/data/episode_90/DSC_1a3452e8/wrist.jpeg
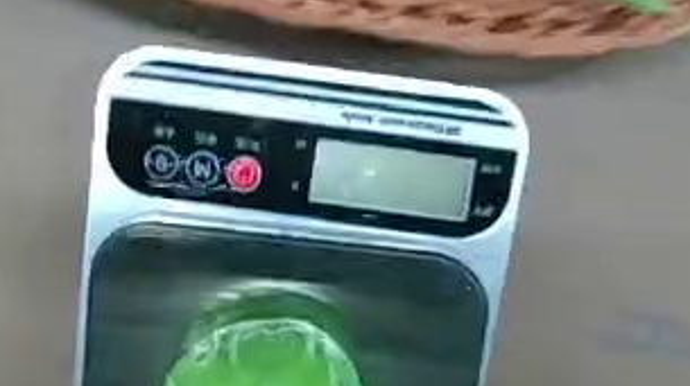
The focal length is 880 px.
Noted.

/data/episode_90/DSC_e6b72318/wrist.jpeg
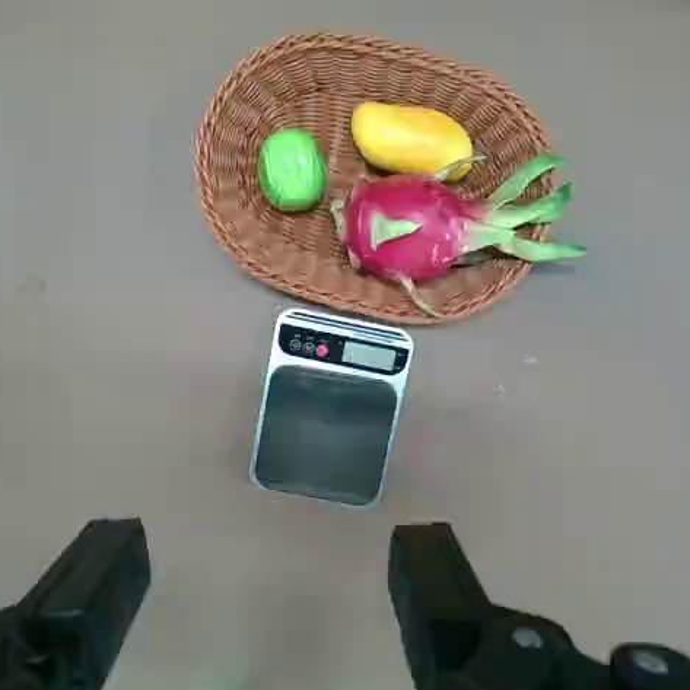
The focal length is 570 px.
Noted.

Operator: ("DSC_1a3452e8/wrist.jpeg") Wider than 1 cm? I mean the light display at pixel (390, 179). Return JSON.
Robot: {"estimate": true}
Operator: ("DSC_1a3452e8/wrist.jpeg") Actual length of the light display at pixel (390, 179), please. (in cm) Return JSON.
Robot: {"estimate_cm": 5.4}
